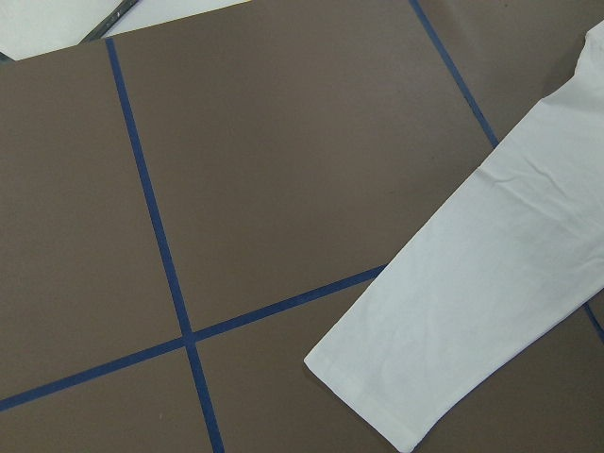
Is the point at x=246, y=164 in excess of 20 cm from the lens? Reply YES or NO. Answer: YES.
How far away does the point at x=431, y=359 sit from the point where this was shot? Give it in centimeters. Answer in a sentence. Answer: The point at x=431, y=359 has a depth from the camera of 43.8 cm.
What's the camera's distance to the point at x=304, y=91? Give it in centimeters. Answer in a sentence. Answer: The distance from the camera to the point at x=304, y=91 is 54.2 cm.
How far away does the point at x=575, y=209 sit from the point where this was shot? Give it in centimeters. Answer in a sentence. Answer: In camera coordinates, the point at x=575, y=209 has a depth of 49.6 cm.
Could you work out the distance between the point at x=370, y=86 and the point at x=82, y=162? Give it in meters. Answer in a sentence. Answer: Between the point at x=370, y=86 and the point at x=82, y=162, the distance is 0.354 m.
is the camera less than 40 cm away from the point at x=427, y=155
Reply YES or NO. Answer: NO.
